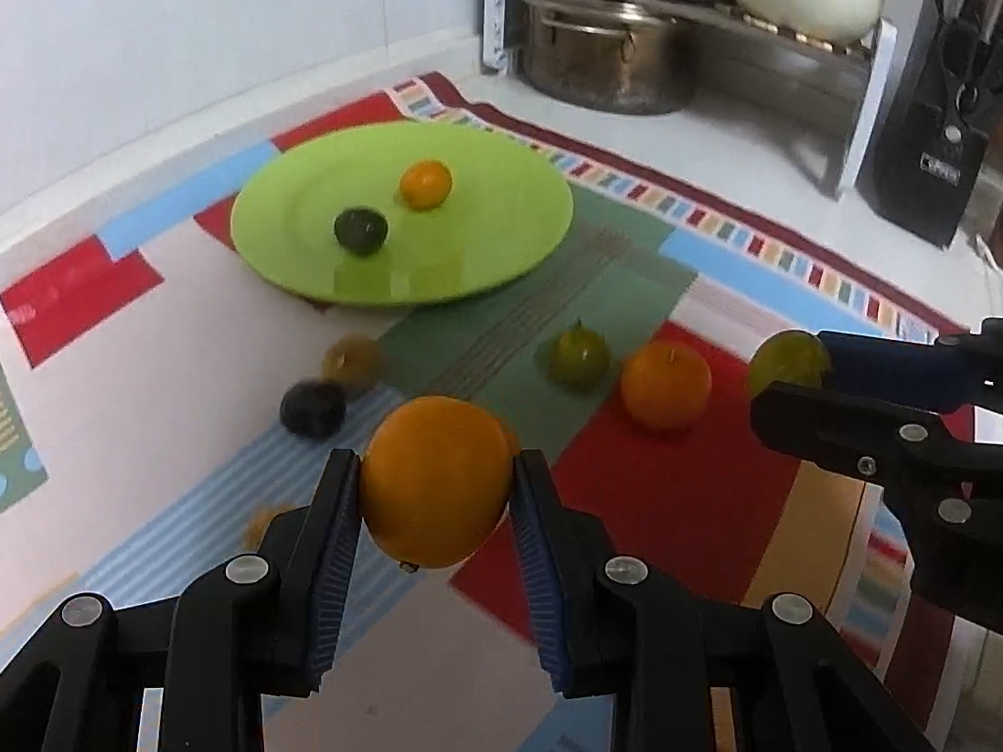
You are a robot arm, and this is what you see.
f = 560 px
[request] Claim one: the steel pot at (x=602, y=54) is bigger than the dark fruit at (x=312, y=409). Claim two: the dark fruit at (x=312, y=409) is bigger than the steel pot at (x=602, y=54). Which claim is false, claim one or claim two?
[reply] claim two
[request] Picture this frame reflected across its horizontal center line. On which side of the dark fruit at (x=312, y=409), left or right, does the yellow-green fruit at (x=789, y=355) land?
[reply] right
[request] If you stood behind the lens, would the yellow-green fruit at (x=789, y=355) be on your right compared to the dark fruit at (x=312, y=409)?
[reply] yes
[request] Which would be less likely to stick out past the edges of a small coaster if placed on it, the dark fruit at (x=312, y=409) or the steel pot at (x=602, y=54)?
[reply] the dark fruit
